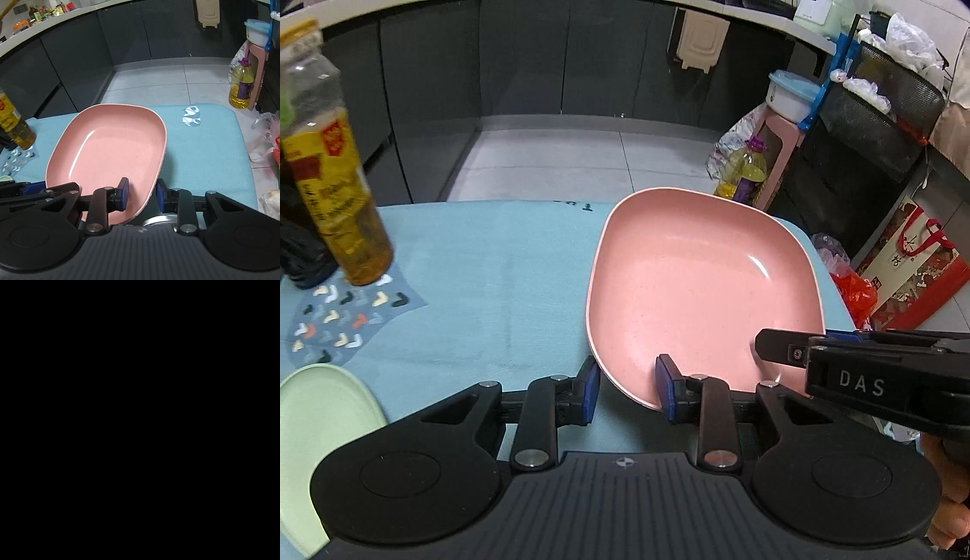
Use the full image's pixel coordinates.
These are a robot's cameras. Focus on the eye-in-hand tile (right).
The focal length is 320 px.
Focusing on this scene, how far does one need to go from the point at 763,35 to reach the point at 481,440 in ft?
5.553

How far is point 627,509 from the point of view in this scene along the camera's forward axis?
0.047m

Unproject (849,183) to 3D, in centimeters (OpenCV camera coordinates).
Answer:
(64.0, -30.2, 72.3)

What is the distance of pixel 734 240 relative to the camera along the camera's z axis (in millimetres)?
214

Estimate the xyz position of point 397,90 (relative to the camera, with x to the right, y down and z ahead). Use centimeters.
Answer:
(-54.6, -47.7, 52.2)

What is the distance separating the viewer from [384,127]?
0.512m

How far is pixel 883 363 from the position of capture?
0.248 feet

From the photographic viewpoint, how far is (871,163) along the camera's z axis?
0.632 meters

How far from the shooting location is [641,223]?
20.3cm

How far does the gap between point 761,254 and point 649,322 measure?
0.321ft

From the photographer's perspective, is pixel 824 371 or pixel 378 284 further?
pixel 378 284

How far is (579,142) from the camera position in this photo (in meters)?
1.395

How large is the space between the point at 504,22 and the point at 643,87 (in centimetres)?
70.9

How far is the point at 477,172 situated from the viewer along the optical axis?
3.825ft

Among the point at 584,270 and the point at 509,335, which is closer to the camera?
the point at 509,335

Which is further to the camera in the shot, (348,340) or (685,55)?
(685,55)

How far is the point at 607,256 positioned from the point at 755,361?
0.350 feet
